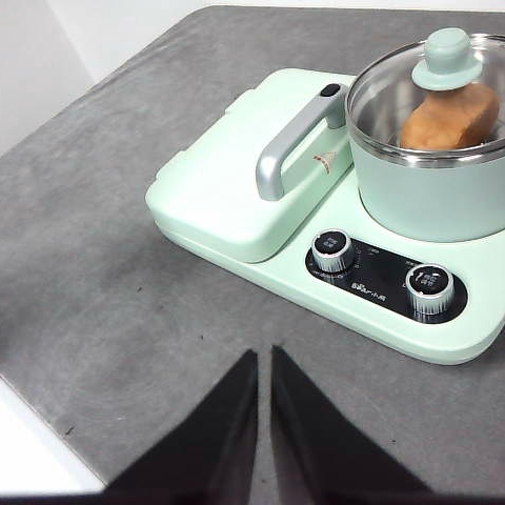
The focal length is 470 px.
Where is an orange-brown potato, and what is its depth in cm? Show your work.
Location: (456, 118)
Endpoints: (402, 128), (498, 109)
Span in pixels = sqrt((498 - 402)^2 + (128 - 109)^2) = 98 px
Actual span ≈ 7.4 cm
Depth = focal length * actual span / span in pixels = 470 * 7.4 / 98 = 35.5 cm
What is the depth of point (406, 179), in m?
0.35
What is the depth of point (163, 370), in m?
0.45
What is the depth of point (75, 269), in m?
0.58
